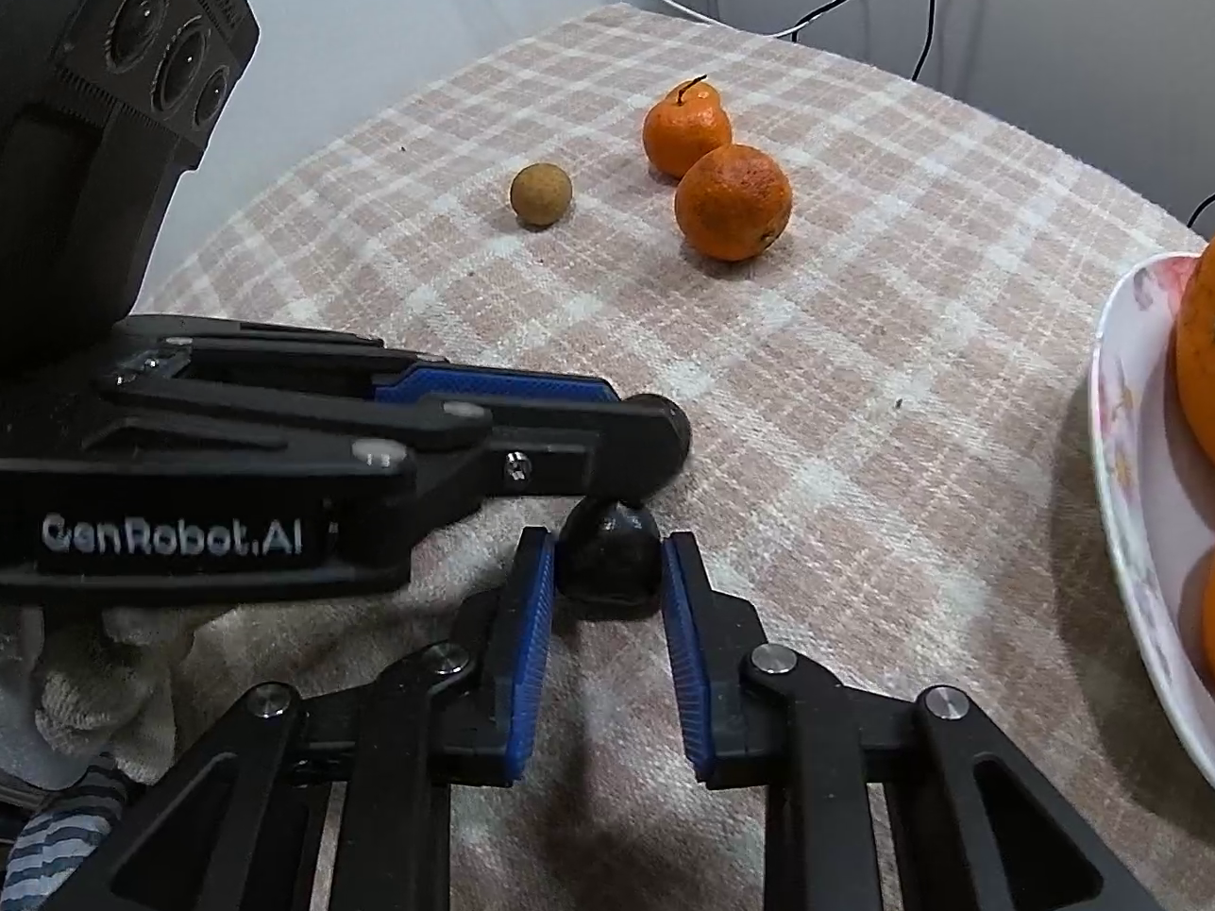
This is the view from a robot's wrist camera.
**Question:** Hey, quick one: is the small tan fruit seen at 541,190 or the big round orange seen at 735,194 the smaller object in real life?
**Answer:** small tan fruit

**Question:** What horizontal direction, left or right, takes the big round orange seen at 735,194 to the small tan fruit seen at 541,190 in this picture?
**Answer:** left

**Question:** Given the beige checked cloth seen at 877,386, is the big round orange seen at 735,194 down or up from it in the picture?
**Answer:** up

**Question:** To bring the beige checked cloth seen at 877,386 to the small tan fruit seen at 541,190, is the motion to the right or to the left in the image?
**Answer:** left

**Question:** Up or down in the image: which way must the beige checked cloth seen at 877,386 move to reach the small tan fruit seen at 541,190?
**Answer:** up

